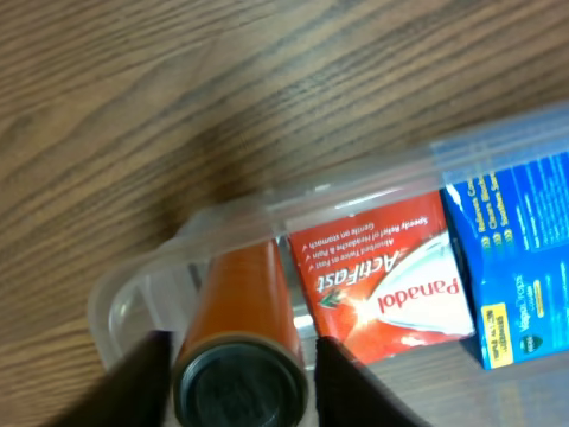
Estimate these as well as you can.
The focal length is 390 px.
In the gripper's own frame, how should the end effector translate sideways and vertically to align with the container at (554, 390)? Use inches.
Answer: Right 7.4 inches, then down 4.8 inches
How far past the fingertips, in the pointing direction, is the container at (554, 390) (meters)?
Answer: ~0.088 meters
